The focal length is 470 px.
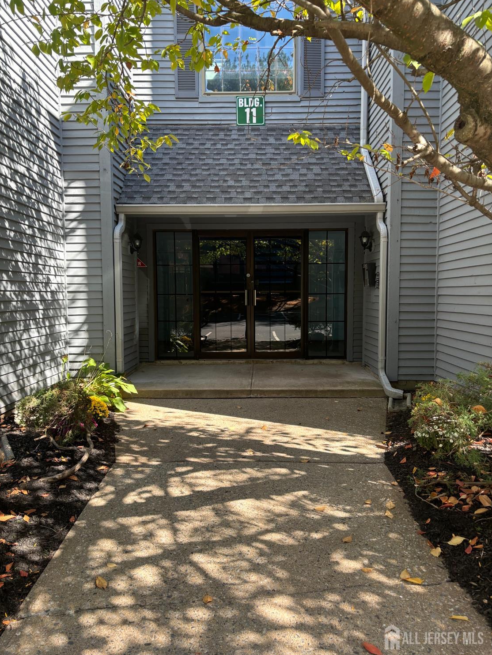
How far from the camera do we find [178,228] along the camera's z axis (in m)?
7.77

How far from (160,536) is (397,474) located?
1865mm

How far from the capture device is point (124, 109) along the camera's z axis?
443 cm

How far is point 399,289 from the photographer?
6021 millimetres

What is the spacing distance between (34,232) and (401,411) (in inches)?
181

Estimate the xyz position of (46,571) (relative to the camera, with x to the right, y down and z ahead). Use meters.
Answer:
(-1.04, 1.27, 2.44)

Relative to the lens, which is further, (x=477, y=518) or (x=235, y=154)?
(x=235, y=154)

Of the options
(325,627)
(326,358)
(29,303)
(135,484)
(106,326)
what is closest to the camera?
(325,627)

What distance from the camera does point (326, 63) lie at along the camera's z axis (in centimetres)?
746

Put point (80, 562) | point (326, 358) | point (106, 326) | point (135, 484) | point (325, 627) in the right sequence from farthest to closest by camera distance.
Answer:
point (326, 358), point (106, 326), point (135, 484), point (80, 562), point (325, 627)

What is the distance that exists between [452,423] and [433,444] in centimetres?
30

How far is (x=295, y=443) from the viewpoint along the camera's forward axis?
431 cm

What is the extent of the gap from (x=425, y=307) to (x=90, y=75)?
180 inches

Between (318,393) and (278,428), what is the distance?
48.6 inches

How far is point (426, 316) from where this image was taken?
6.02 m

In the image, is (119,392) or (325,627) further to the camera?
(119,392)

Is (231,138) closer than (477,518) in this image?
No

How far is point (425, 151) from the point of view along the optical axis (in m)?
2.38

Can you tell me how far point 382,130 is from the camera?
6.17 meters

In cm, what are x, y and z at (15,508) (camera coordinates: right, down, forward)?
(-146, 115, 297)

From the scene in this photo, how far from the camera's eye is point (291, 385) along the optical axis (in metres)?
6.05

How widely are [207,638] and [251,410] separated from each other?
3421 mm

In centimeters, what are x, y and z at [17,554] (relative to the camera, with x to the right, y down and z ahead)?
(-124, 124, 255)
